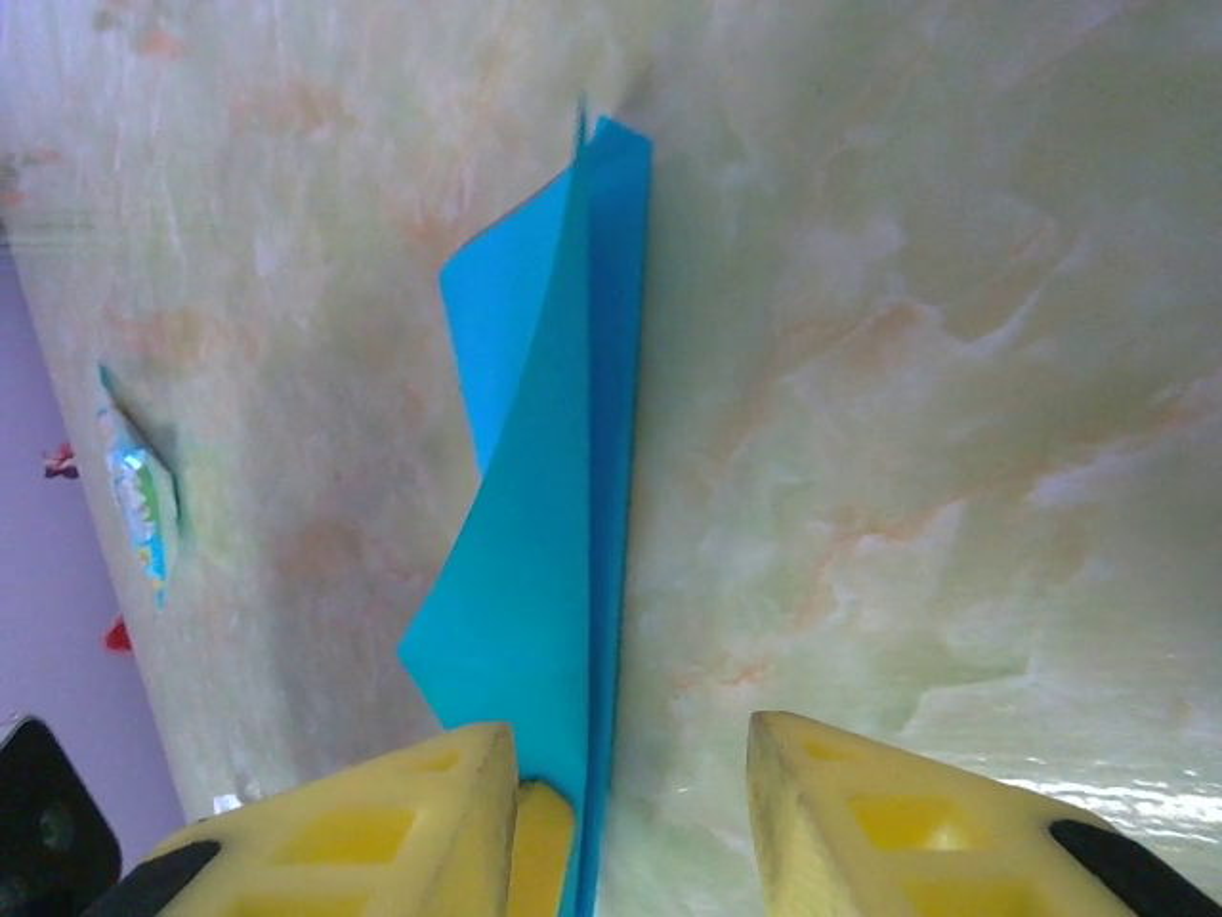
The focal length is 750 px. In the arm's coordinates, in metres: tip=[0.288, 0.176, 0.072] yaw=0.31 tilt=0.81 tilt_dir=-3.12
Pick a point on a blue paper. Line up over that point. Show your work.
Blue paper: pixel (510, 640)
Going straight down, the gripper lands at: (866, 604)
Gap right in the image: about -0.072 m
Gap up in the image: about -0.021 m
Image right, in the arm's axes = (cos(yaw), sin(yaw)) = (cos(0.31), sin(0.31)) = (0.952, 0.305)
Image up, in the arm's axes = (-sin(yaw), cos(yaw)) = (-0.305, 0.952)
Move = gap right * image right + gap up * image up = -0.072 * (0.952, 0.305) + (-0.021) * (-0.305, 0.952) = (-0.062, -0.042) m
Target = tip + move = (0.288, 0.176) + (-0.062, -0.042) = (0.226, 0.134) m
Distance to move = sqrt((-0.062)^2 + (-0.042)^2) = 0.075 m
Lined up before the move (within 0.02 m)? 0.075 >= 0.02, so no
